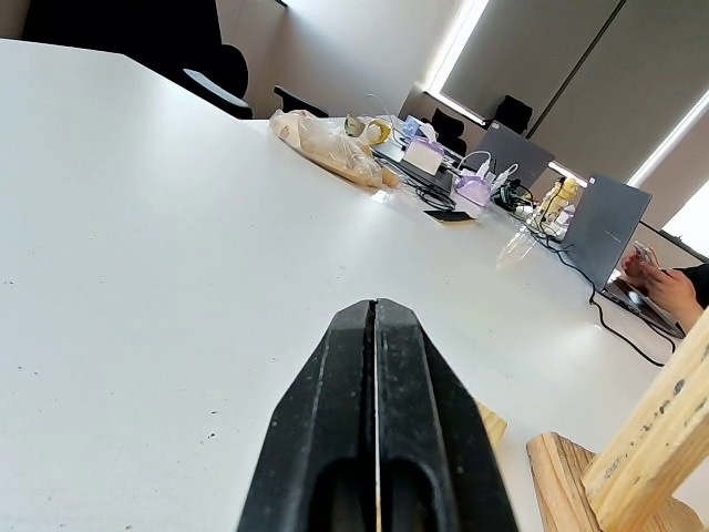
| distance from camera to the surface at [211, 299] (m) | 0.216 |
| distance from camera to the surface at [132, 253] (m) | 0.215 |
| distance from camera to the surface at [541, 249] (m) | 0.899 |
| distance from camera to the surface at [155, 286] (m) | 0.204 |
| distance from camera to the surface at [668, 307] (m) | 0.873 |
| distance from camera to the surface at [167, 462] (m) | 0.136 |
